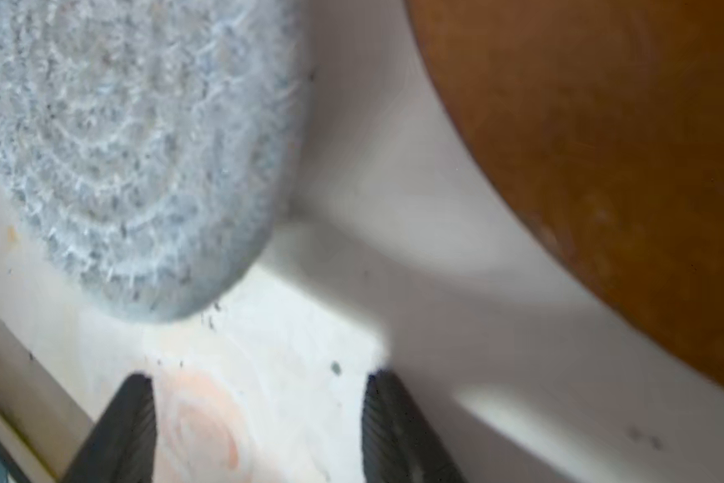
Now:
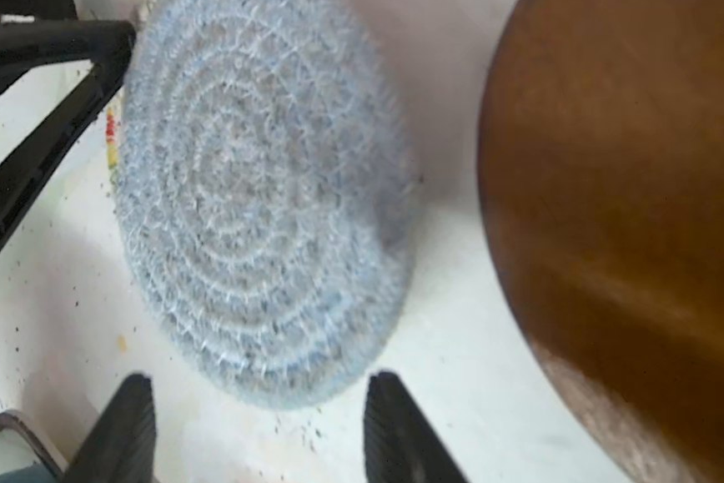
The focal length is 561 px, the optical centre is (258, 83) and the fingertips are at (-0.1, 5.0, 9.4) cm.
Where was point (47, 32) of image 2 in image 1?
out of view
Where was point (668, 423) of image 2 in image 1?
[655, 209]
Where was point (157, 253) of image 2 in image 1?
[8, 118]
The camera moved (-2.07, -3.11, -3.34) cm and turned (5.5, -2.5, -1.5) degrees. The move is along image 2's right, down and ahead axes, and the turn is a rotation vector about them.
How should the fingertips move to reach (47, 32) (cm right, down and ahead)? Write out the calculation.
Match in image 1: out of view, so can't triangulate
Depth ≈ 15.3 cm
Right of the camera = (x - centre x) * depth / focal length = (47 - 258) * 15.3 / 561 = -5.8 cm
Down from the camera = (y - centre y) * depth / focal length = (32 - 83) * 15.3 / 561 = -1.4 cm
From the fingertips = (right, down, depth) - fingertips = (-5.8, -1.4, 15.3) - (-0.1, 5.0, 9.4) = (-5.7, -6.4, 5.9) cm
Between the fingers? no
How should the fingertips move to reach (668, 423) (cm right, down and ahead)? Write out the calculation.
Match in image 1: (655, 209)
Lens distortion: small, but non-square pixels can throw off triangulation
Depth ≈ 8.8 cm
Right of the camera ≈ 6.4 cm
Down from the camera ≈ 4.9 cm
From the fingertips = (right, down, depth) - fingertips = (6.4, 4.9, 8.8) - (-0.1, 5.0, 9.4) = (6.5, -0.1, -0.6) cm
Between the fingers? no
